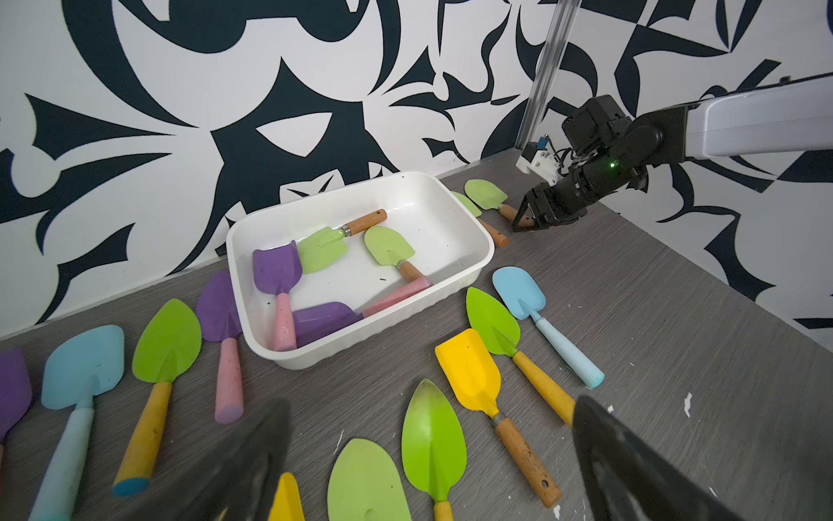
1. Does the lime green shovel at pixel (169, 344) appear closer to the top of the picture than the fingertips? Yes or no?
yes
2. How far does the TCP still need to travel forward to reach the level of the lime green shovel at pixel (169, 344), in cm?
approx. 22 cm
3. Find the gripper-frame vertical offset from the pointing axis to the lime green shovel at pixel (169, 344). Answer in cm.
18 cm down
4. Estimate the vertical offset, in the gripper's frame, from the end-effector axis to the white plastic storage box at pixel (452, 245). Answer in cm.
14 cm down
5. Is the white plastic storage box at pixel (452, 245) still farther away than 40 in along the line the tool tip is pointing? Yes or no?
no
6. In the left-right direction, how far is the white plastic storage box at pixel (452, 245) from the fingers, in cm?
5 cm to the right
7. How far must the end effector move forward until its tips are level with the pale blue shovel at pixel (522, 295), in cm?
approx. 33 cm
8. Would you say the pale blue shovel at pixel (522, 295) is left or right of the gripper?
right
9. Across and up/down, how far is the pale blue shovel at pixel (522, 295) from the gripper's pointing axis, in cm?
16 cm to the right and 19 cm down
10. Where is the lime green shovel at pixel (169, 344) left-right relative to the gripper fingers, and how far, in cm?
33 cm to the left
